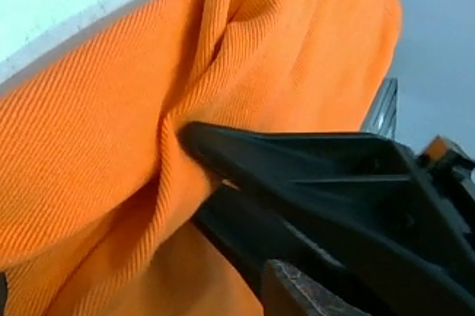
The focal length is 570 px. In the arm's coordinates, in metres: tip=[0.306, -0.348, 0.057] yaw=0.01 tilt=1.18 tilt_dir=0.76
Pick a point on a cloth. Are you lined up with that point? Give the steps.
Cloth: at (66, 187)
Where the gripper would land if lowered vertically: (56, 254)
Offset right in the image ≈ -0.004 m
Offset up in the image ≈ 0.021 m
Image right, in the arm's axes = (cos(yaw), sin(yaw)) = (cos(0.01), sin(0.01)) = (1.000, 0.010)
Image up, in the arm's axes = (-sin(yaw), cos(yaw)) = (-0.010, 1.000)
Move = offset right · image right + offset up · image up = -0.004 · (1.000, 0.010) + 0.021 · (-0.010, 1.000) = (-0.004, 0.021) m
Goal = tip + move = (0.306, -0.348) + (-0.004, 0.021) = (0.302, -0.327) m
Distance to move = √((-0.004)² + 0.021²) = 0.021 m
Lined up (within 0.02 m)? 0.021 ≥ 0.02, so no
